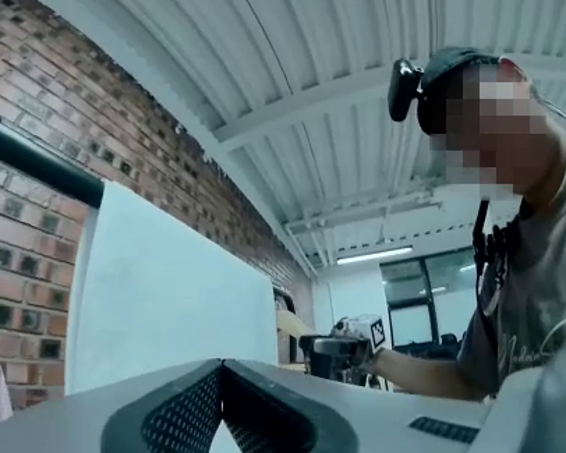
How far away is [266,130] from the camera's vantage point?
1.516 metres

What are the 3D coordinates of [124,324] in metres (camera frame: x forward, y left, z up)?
(0.119, 0.118, -0.075)

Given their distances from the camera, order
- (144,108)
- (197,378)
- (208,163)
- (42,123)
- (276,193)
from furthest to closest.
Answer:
(276,193) → (208,163) → (144,108) → (42,123) → (197,378)

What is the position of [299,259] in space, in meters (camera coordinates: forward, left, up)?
(3.417, -0.264, -0.526)

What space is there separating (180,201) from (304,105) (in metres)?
1.100

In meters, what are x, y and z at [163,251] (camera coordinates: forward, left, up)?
(0.183, 0.115, -0.023)

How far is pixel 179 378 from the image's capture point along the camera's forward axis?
69 mm

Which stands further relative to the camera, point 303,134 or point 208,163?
point 303,134

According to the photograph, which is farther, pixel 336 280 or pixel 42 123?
pixel 336 280

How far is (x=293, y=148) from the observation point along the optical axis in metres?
1.971

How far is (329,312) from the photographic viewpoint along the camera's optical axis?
398.3cm

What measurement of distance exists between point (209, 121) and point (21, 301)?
1.697m

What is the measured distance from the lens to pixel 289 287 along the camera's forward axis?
8.136 feet

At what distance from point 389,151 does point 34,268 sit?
2.620 m

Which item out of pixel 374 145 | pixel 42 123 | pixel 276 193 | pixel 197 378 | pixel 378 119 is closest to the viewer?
pixel 197 378

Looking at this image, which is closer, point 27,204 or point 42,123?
point 27,204

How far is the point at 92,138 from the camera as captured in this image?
48.0cm

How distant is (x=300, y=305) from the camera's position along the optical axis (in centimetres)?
291.0

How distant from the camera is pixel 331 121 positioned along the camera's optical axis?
1.766 m

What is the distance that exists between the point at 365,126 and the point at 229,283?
1.999m

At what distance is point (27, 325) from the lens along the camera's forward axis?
194 mm

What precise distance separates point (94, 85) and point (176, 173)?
505 mm

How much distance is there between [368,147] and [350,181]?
1.670 ft
